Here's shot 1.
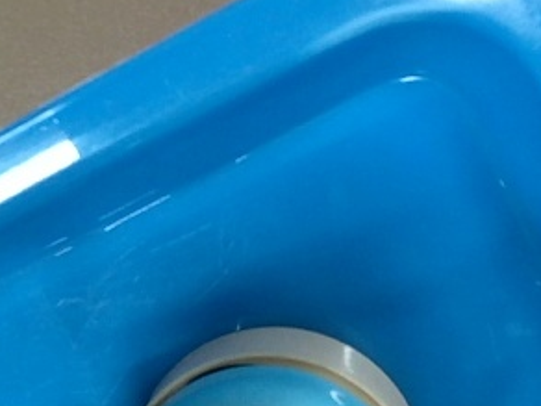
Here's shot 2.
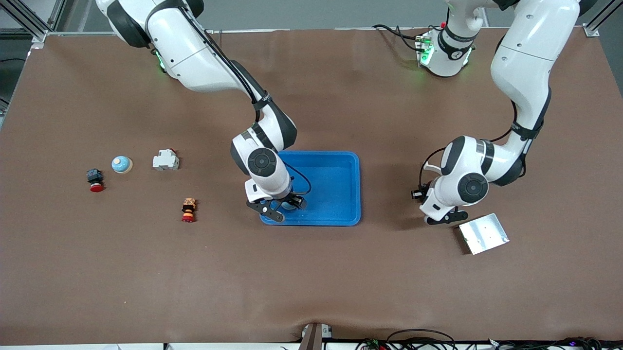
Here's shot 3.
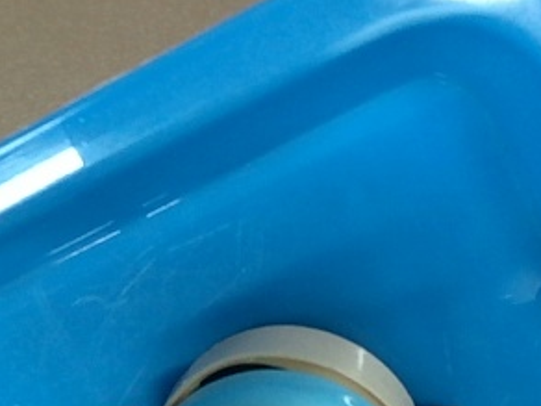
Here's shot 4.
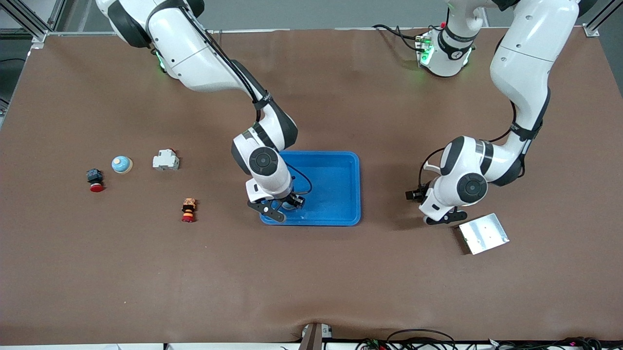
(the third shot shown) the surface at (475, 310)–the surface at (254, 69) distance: 2.9 inches
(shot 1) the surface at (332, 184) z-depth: 5.9 inches
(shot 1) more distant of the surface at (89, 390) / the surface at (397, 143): The surface at (89, 390)
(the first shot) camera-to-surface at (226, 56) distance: 4.6 inches
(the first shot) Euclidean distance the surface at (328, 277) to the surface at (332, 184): 0.8 inches
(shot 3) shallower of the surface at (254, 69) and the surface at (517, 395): The surface at (254, 69)
